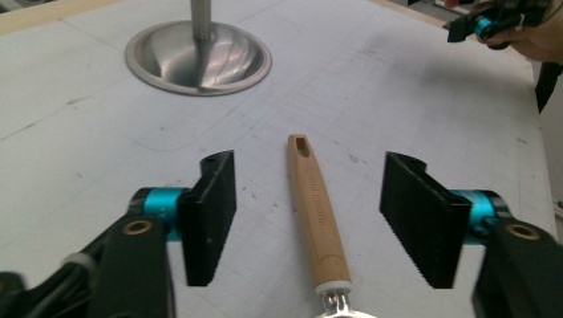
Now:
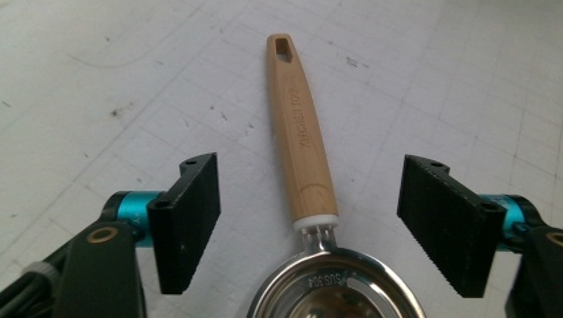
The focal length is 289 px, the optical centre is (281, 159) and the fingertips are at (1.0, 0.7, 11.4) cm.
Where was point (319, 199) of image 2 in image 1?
[336, 267]
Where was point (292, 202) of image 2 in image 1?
[314, 269]
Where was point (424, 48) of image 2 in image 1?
[408, 150]
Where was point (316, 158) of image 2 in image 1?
[332, 234]
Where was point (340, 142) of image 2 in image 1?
[348, 222]
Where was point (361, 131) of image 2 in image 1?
[364, 214]
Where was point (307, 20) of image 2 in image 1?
[317, 124]
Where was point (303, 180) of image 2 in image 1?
[323, 251]
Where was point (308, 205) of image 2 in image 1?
[328, 271]
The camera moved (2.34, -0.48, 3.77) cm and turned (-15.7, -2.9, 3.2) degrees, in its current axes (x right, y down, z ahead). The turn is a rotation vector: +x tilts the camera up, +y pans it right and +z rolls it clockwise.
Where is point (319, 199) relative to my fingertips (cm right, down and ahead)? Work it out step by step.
Match in image 1: (336, 267)
Lens distortion: small
With the camera's turn undone = (336, 267) rotated by (15.7, 2.9, -3.2) degrees = (351, 181)
Disparity in x = 351 - 319 = 32 px
Pixels from centre = 351 - 281 = 70 px
Depth = (focal length * move right - pixels from centre * move ahead) / disparity = (289 * 2.34 - 70 * 3.77) / 32 = (676.26 - 263.9) / 32 = 412.36 / 32 = 12.9 cm
Right of the camera = (x - centre x) * depth / focal length = (319 - 281) * 12.9 / 289 = 1.7 cm
Down from the camera = (y - centre y) * depth / focal length = (199 - 159) * 12.9 / 289 = 1.8 cm
Offset = (right, down, depth) - fingertips = (1.7, 1.8, 12.9) - (1.0, 0.7, 11.4) = (0.7, 1.1, 1.5) cm
If I closed now, would that point be between the fingertips? maybe
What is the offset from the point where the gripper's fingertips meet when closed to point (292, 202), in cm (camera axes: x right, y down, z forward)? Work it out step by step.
Match in image 1: (314, 269)
Lens distortion: small
With the camera's turn undone = (314, 269) rotated by (15.7, 2.9, -3.2) degrees = (330, 183)
Disparity in x = 330 - 292 = 38 px
Pixels from centre = 330 - 281 = 49 px
Depth = (focal length * move right - pixels from centre * move ahead) / disparity = (289 * 2.34 - 49 * 3.77) / 38 = (676.26 - 184.73) / 38 = 491.53 / 38 = 12.9 cm
Right of the camera = (x - centre x) * depth / focal length = (292 - 281) * 12.9 / 289 = 0.5 cm
Down from the camera = (y - centre y) * depth / focal length = (202 - 159) * 12.9 / 289 = 1.9 cm
Offset = (right, down, depth) - fingertips = (0.5, 1.9, 12.9) - (1.0, 0.7, 11.4) = (-0.5, 1.2, 1.5) cm
If I closed now, would that point be between the fingertips? maybe
